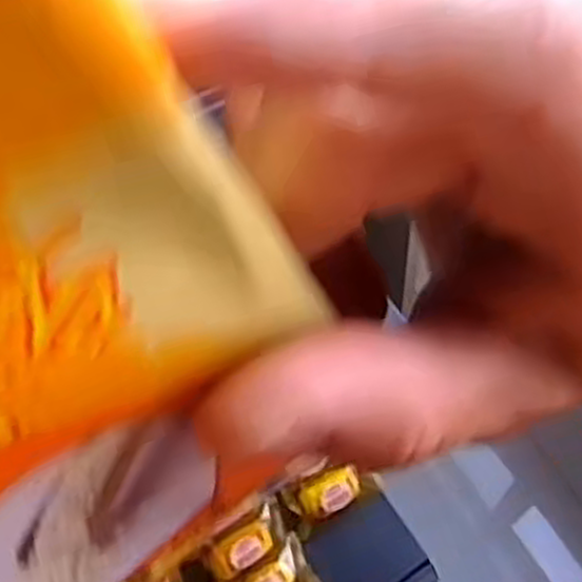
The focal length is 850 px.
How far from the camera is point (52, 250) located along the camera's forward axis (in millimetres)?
86

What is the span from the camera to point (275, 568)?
1077 mm

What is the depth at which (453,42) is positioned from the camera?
8.8cm

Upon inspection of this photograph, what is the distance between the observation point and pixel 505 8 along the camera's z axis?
0.09 metres

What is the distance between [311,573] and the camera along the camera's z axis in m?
1.08

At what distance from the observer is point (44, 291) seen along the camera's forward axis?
8.8cm

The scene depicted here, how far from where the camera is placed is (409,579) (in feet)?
3.58
